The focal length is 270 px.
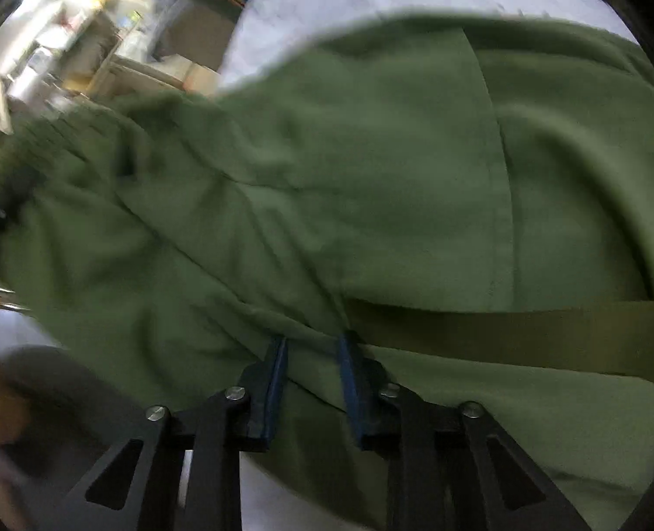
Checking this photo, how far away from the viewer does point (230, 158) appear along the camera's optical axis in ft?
0.51

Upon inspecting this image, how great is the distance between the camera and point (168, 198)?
14.8 centimetres

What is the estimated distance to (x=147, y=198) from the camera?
0.15 m

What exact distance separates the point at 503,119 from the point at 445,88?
1.16 inches

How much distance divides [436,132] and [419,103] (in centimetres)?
1.7

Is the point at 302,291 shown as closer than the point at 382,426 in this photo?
No

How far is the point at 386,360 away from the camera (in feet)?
0.33

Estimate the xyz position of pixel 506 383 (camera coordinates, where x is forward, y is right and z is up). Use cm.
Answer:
(7.3, 6.5, -4.1)

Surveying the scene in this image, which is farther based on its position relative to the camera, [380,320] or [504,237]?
[380,320]

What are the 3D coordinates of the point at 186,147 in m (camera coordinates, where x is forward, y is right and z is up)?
(0.165, -0.103, 0.088)

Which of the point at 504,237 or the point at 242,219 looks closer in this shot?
the point at 504,237

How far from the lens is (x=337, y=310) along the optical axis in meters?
0.12

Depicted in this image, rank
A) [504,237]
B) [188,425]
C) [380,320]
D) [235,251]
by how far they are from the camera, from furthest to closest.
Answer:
[235,251] > [380,320] > [504,237] > [188,425]

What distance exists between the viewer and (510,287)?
0.267 feet

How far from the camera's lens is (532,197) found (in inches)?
3.11

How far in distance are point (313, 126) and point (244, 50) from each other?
0.25 metres

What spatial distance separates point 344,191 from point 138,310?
0.436 ft

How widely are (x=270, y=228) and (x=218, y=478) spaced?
0.369ft

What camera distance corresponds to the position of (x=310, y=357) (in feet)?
0.37

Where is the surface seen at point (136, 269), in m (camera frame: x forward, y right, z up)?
(0.139, -0.120, -0.002)

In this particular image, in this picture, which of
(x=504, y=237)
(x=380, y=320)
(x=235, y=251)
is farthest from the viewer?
(x=235, y=251)

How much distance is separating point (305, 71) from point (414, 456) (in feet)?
0.61

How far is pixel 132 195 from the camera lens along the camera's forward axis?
15.0 centimetres
